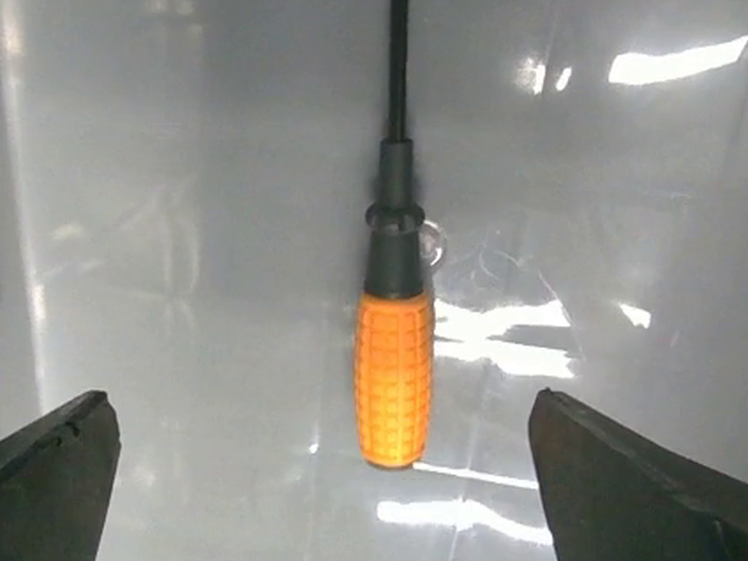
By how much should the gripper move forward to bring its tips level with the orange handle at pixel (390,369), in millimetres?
~43 millimetres.
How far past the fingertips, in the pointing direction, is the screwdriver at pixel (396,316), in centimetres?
~5.2 centimetres.
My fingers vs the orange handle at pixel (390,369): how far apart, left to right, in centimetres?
1.7 centimetres to the right.
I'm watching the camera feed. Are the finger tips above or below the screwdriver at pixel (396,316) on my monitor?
Below.
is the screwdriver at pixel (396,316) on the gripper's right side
Yes.
